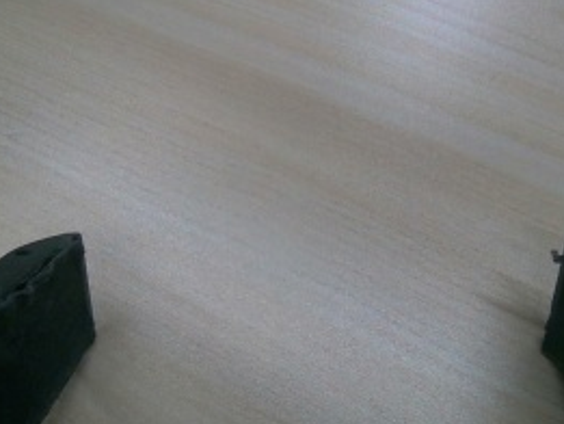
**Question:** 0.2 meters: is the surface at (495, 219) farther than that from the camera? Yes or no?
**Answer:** no

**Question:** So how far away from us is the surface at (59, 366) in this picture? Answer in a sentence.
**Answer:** I'd say 0.074 meters.

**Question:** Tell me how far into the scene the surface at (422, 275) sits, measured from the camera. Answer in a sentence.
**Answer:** I'd say 0.104 meters.

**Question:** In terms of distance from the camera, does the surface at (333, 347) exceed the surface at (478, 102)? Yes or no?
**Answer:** no

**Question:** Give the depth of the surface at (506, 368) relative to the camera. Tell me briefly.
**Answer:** 0.095 meters, roughly.

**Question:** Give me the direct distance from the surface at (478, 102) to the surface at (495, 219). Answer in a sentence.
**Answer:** The distance is about 0.035 meters.

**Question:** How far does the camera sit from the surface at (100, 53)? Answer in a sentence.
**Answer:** The depth is 0.133 meters.

